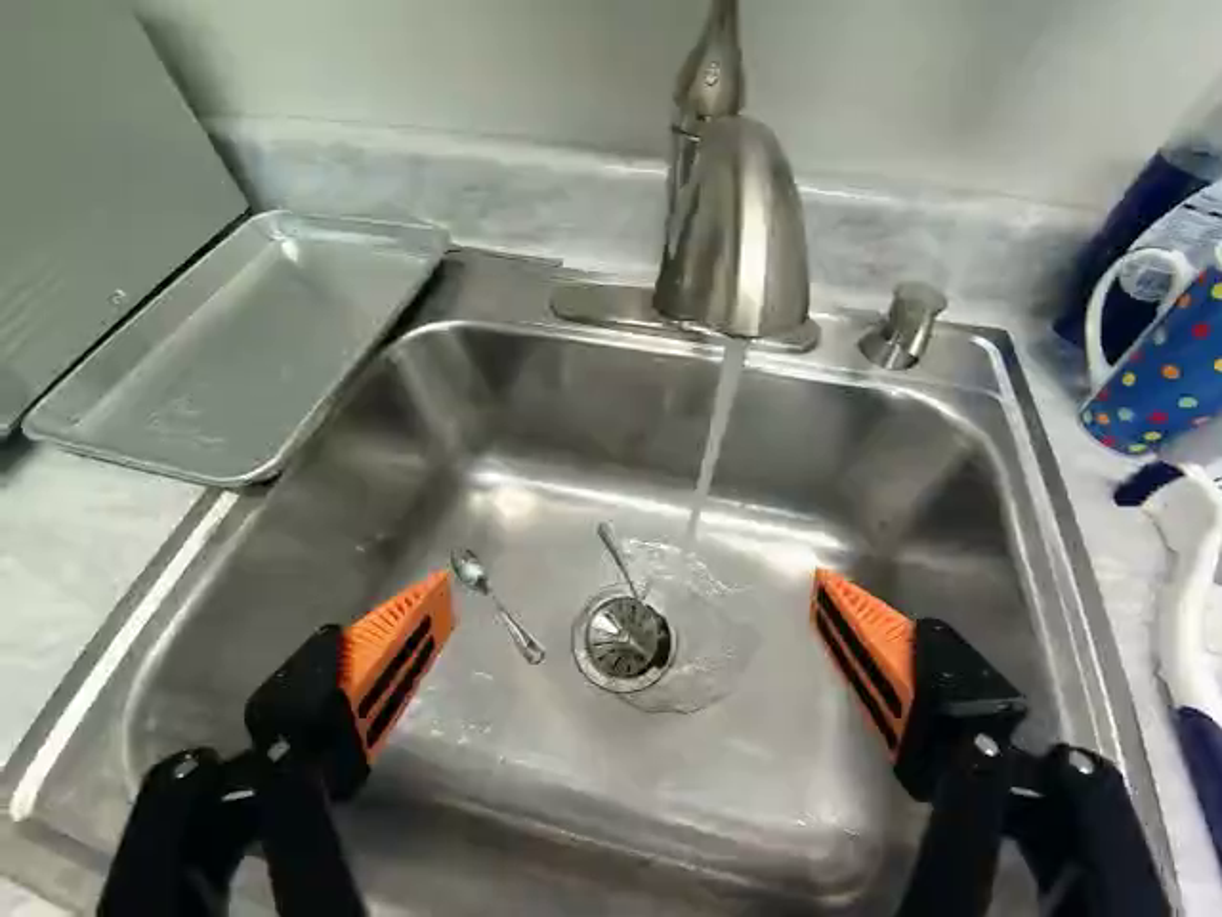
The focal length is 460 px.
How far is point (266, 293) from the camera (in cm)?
46.0
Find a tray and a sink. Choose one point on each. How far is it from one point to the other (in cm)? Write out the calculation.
Tray: pixel (258, 362), depth ~ 40.4 cm
Sink: pixel (344, 514), depth ~ 40.1 cm
Gap in the image plane ~ 15.8 cm
Depth gap = 40.4 - 40.1 = 0.3 cm
Straight-line distance = sqrt(gap in the image plane**2 + depth gap**2) = sqrt(15.8**2 + 0.3**2) = 15.8 cm
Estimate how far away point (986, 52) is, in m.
0.321
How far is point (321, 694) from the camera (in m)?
0.113
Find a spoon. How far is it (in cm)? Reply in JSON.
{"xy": [470, 572], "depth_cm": 51.2}
